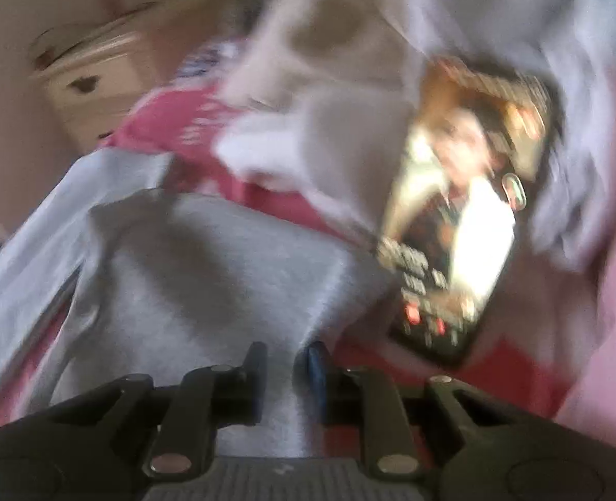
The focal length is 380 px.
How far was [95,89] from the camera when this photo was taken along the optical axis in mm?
720

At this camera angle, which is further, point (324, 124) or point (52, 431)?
point (324, 124)

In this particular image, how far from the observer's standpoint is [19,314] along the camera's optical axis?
9.02 inches

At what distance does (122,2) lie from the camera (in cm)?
87.1

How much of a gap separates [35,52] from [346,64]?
3.814ft

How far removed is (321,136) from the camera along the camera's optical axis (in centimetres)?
21.0

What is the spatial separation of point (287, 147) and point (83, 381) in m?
0.17

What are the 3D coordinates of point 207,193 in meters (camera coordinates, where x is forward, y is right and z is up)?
(0.266, -0.071, 0.041)

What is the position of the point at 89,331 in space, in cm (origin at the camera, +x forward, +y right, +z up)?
(18.3, -11.9, -4.4)

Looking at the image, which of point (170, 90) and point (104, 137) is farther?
point (104, 137)

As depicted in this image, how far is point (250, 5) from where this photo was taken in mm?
490

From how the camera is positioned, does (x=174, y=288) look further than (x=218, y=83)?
No

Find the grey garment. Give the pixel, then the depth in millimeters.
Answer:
[225, 275], 192 millimeters

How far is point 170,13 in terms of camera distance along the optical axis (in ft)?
2.08

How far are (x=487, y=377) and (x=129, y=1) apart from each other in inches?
48.38

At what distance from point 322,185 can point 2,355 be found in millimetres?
252

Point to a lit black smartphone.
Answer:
(463, 213)

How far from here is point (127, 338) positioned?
0.18 meters

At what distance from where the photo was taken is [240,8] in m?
0.50
